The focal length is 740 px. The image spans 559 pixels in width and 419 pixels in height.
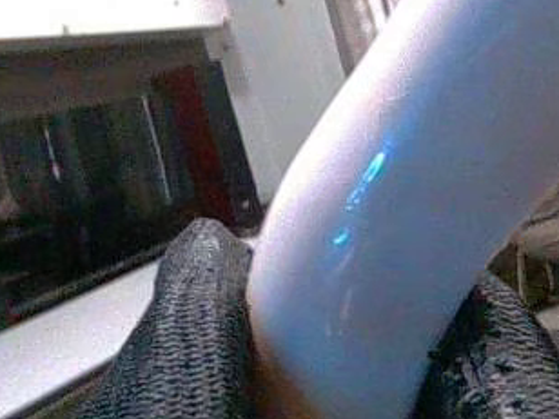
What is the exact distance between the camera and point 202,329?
0.222 ft

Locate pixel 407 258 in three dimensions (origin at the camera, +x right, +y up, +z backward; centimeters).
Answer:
(1.2, -0.4, -6.7)

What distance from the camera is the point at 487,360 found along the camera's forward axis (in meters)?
0.066

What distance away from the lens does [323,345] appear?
0.227 feet

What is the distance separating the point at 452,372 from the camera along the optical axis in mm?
66

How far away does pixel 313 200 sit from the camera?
70 mm

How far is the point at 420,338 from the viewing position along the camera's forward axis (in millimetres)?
69

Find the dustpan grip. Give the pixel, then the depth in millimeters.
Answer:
(470, 142), 67 millimeters

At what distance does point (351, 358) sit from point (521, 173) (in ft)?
0.078

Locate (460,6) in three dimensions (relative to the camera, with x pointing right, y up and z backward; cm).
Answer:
(1.6, 1.8, -6.5)

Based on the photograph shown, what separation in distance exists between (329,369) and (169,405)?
0.057ft

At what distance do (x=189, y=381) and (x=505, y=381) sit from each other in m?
0.027

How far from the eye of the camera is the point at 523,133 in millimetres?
68

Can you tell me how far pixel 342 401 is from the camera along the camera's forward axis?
2.76 inches
